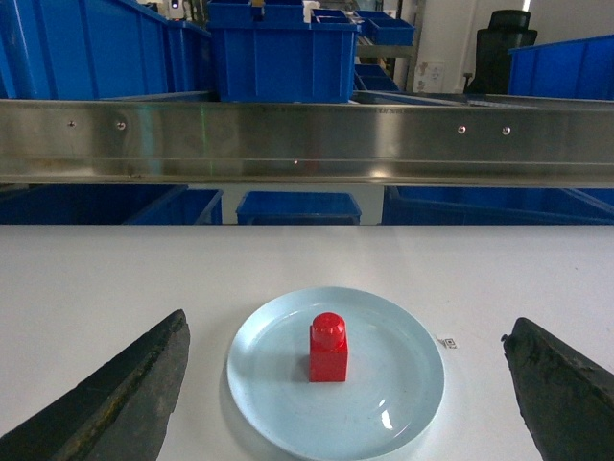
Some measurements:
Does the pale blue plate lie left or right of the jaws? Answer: Right
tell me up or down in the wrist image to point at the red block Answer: Down
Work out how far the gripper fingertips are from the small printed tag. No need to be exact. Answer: Around 311 mm
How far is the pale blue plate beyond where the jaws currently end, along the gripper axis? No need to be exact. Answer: Around 122 mm
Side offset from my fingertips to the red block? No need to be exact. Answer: Left 1 mm
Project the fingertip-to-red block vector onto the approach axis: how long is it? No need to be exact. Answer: Around 145 mm
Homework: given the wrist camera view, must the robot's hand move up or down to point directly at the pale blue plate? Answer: Down
